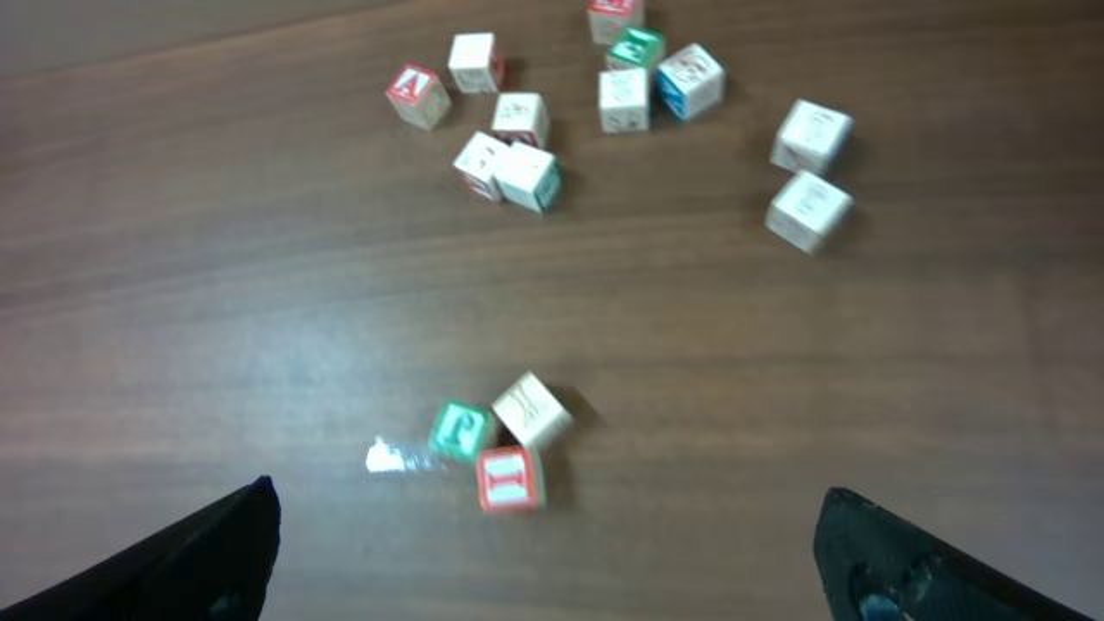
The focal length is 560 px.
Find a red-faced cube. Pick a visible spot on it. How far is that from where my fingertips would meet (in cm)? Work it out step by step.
Where the fingertips would meet: pixel (545, 514), depth ≈ 9.5 cm
Red-faced cube: pixel (420, 100), depth ≈ 40.7 cm
Ahead = object depth − fingertip depth = 40.7 − 9.5 = 31.2 cm
Right of the fingertips ≈ -9.2 cm
Down from the fingertips ≈ -18.7 cm
Distance = √(ahead² + right² + down²) = √(31.2² + (-9.2)² + (-18.7)²) = 37.5 cm
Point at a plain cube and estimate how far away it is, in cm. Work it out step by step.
Position in the image: (811, 206)
Edge pixels: (787, 240), (825, 183)
Size in pixels = √((825 − 787)² + (240 − 183)²) = 69 px
Physical size ≈ 3.8 cm
Distance = focal length × physical size ÷ size in pixels = 560 × 3.8 ÷ 69 = 30.8 cm
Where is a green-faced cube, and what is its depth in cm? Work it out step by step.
Position in the image: (466, 430)
Edge pixels: (436, 423), (492, 441)
Size in pixels = √((492 − 436)² + (441 − 423)²) = 59 px
Physical size ≈ 3.3 cm
Distance = focal length × physical size ÷ size in pixels = 560 × 3.3 ÷ 59 = 31.3 cm
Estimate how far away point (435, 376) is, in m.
0.360
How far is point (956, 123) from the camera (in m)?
0.343
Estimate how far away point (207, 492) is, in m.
0.366
